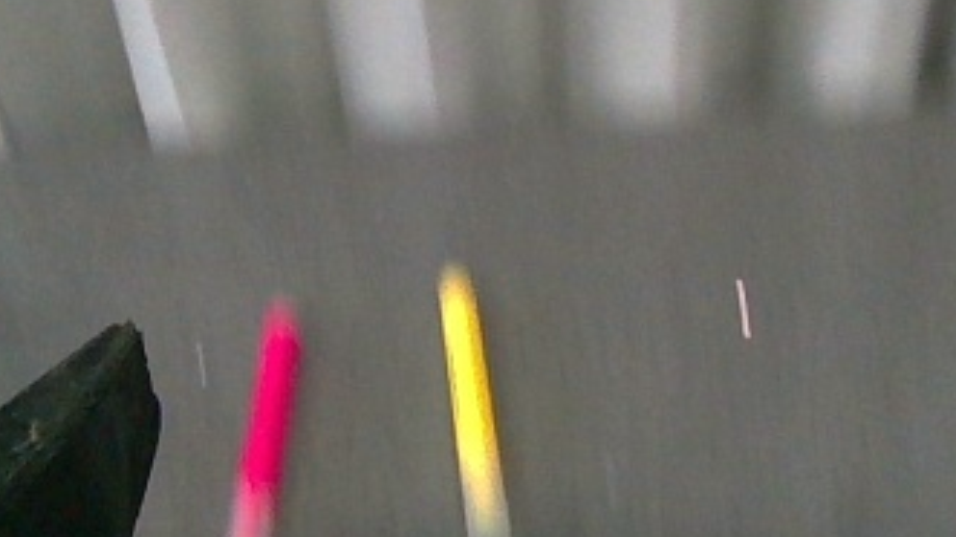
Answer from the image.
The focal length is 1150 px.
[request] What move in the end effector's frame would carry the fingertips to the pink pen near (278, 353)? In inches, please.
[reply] 4.2 inches to the left, 10.1 inches down and 11.1 inches forward
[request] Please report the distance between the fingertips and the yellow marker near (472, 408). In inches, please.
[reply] 14.0 inches
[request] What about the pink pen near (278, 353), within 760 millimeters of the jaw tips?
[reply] yes
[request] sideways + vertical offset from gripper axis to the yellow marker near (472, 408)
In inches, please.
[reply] 1.0 inches to the left and 10.0 inches down
